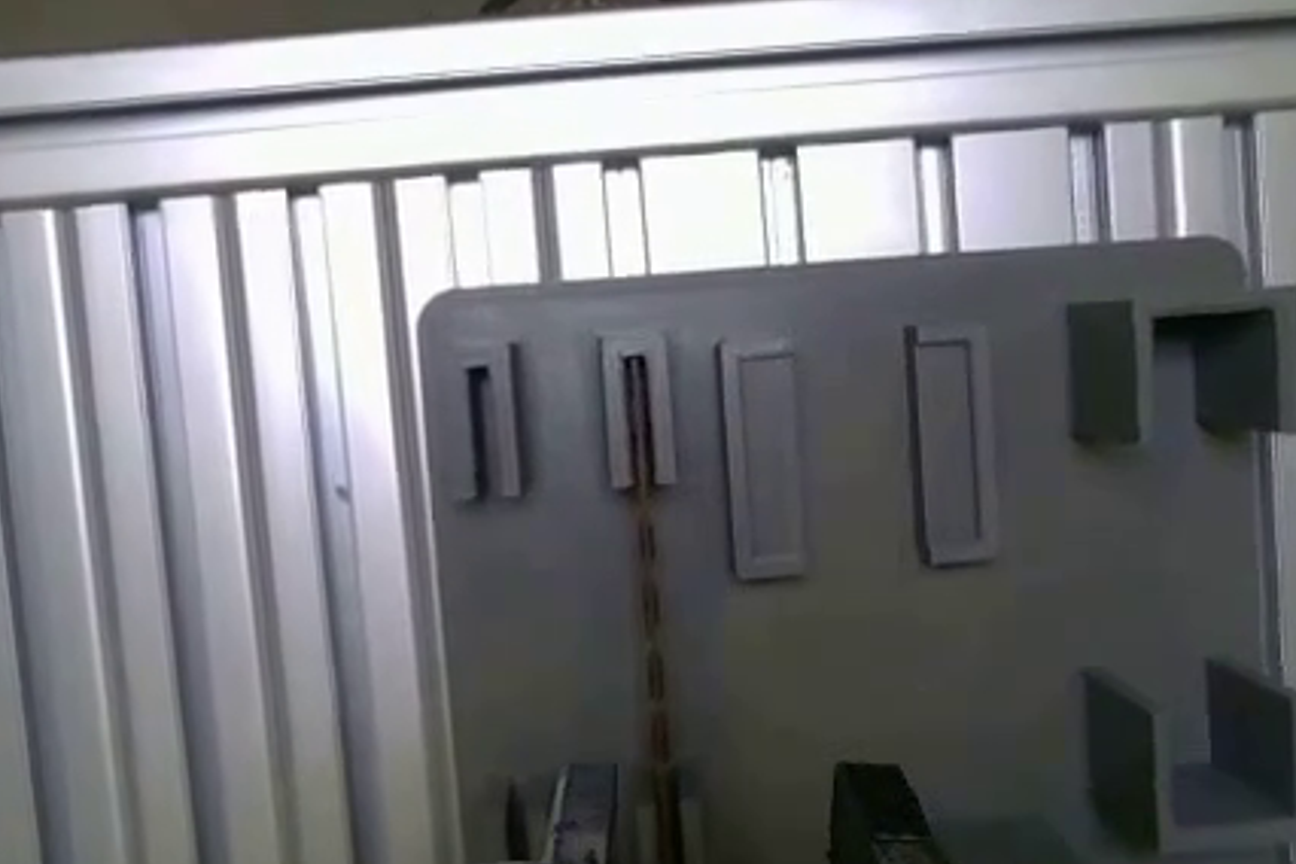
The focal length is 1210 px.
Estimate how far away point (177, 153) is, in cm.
29.8
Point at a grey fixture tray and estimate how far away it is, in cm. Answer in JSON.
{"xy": [962, 482], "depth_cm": 29.3}
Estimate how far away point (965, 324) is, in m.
0.291
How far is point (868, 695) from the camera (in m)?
0.302
